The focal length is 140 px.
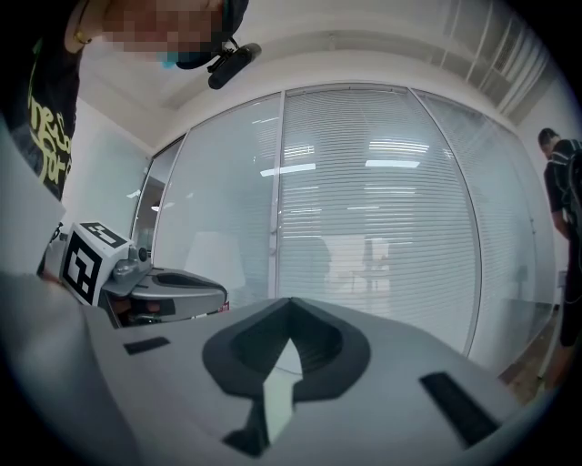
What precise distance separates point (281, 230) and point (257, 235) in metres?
0.11

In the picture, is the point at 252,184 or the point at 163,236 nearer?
the point at 252,184

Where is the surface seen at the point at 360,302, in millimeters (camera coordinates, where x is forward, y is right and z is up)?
(457, 265, -269)

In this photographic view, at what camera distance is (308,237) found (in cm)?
55.1

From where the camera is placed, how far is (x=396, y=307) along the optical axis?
41.6cm

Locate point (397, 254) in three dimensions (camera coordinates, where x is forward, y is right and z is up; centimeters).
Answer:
(45.1, 41.4, -8.7)

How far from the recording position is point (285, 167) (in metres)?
0.63

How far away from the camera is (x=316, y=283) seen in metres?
0.51

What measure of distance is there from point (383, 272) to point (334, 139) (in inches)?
25.42

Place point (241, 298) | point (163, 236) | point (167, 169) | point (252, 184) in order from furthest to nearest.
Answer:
point (167, 169) → point (163, 236) → point (252, 184) → point (241, 298)

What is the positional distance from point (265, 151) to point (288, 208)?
37.0 centimetres

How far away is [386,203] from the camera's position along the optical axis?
19.37 inches

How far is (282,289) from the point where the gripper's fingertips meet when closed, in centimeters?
47.0

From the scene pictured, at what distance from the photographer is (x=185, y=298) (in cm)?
10.5

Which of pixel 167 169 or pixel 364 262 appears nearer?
pixel 364 262

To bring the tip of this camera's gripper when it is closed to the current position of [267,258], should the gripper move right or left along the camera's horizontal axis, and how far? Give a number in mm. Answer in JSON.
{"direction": "left", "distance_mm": 90}

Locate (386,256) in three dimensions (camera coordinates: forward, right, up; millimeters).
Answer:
(462, 365, -93)

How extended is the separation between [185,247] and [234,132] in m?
0.81

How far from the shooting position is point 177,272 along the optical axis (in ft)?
0.48

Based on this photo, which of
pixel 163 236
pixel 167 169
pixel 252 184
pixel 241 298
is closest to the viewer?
pixel 241 298

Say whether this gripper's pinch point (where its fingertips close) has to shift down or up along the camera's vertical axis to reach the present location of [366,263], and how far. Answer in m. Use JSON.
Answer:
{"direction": "down", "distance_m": 0.067}

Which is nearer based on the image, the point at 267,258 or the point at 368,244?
the point at 368,244

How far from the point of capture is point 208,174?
74.9 cm

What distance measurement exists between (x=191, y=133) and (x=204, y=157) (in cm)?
51.8

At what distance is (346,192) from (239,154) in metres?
0.63

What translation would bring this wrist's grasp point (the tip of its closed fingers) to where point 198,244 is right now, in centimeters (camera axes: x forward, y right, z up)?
(22.9, -24.5, 1.9)

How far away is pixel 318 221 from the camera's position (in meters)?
0.55
